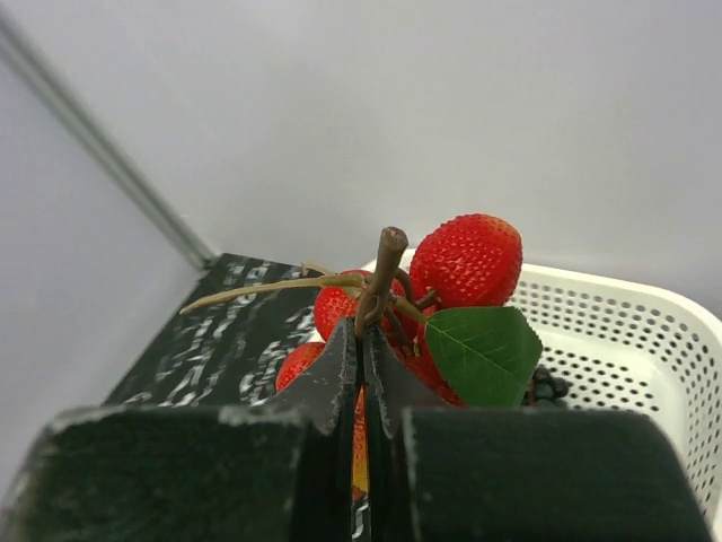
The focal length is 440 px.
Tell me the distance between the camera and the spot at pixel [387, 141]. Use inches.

15.9

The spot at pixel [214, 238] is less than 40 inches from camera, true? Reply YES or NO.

YES.

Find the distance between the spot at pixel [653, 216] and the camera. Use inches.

13.5

